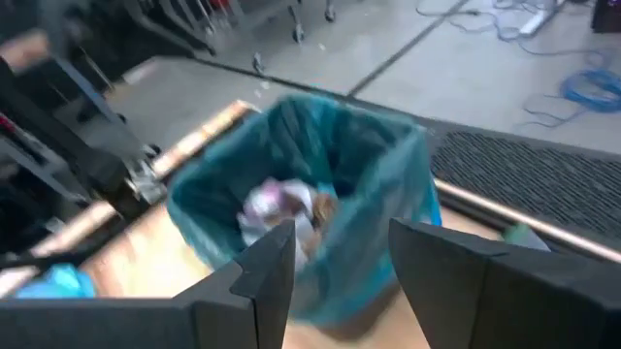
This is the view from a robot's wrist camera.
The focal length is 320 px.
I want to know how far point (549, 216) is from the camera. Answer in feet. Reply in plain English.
Roughly 2.0 ft.

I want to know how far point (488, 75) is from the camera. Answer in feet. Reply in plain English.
Roughly 6.3 ft.

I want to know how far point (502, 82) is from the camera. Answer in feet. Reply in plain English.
Roughly 6.0 ft.

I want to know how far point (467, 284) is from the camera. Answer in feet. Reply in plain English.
Roughly 0.2 ft.

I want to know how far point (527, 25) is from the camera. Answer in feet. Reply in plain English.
Roughly 7.0 ft.

